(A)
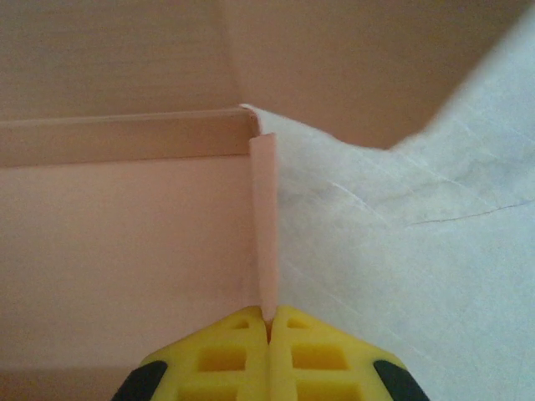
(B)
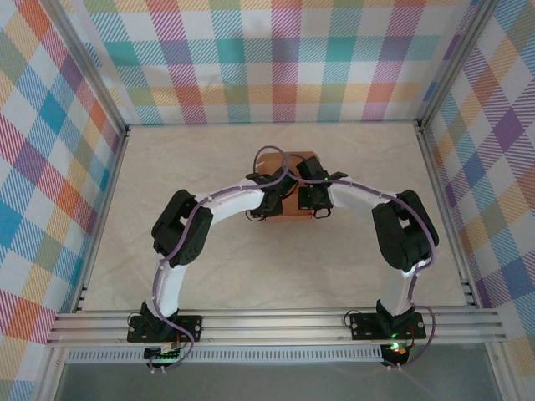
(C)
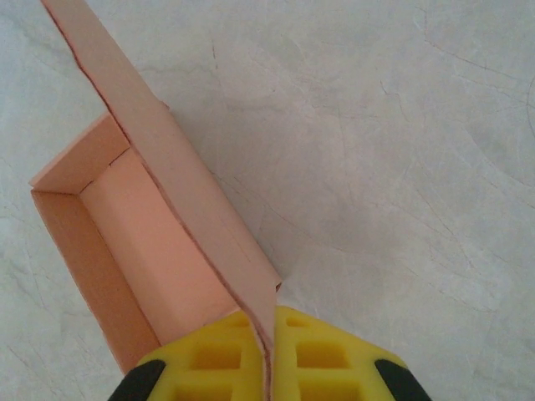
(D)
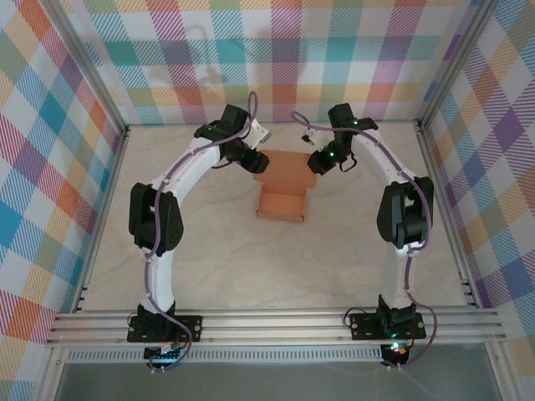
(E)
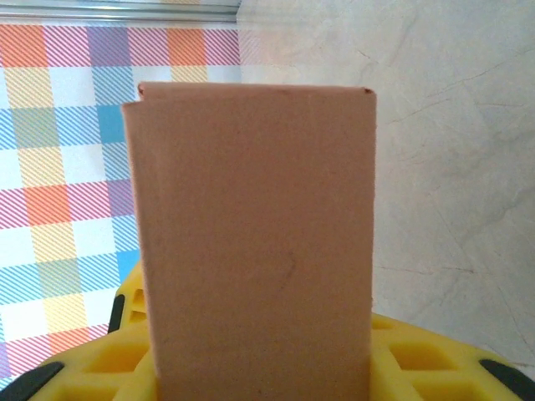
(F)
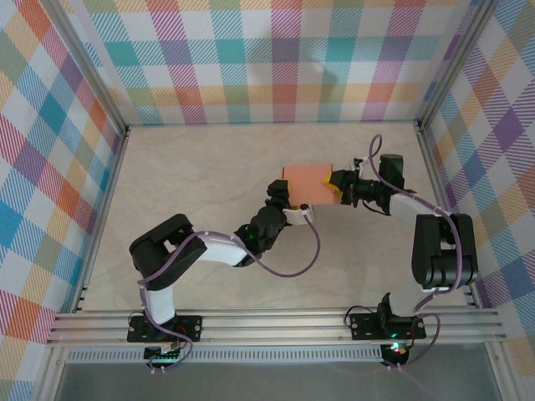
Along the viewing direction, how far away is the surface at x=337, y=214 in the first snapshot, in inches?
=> That's 4.8 inches.
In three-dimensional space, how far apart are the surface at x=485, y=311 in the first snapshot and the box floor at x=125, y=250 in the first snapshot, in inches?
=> Around 5.3 inches.
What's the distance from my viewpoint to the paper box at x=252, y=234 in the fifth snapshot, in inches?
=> 2.3 inches from the camera.
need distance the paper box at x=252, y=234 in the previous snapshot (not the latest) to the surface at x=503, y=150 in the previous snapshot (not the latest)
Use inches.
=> ~7.1 inches
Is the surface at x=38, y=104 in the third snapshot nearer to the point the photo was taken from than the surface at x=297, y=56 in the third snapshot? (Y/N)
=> N
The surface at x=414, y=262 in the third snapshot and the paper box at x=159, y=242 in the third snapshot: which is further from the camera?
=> The farther one is the paper box at x=159, y=242 in the third snapshot.
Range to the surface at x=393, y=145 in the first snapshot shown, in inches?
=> Maybe 4.7 inches.
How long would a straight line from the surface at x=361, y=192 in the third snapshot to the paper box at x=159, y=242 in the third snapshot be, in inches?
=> I'd say 5.7 inches.
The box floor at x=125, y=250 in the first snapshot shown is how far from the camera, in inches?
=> 5.0 inches from the camera.
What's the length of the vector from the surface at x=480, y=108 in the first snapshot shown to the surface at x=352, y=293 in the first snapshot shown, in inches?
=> Approximately 3.2 inches.
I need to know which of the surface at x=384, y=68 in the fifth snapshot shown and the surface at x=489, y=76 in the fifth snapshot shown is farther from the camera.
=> I'd go with the surface at x=384, y=68 in the fifth snapshot shown.
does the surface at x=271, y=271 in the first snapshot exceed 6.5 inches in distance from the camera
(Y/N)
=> N
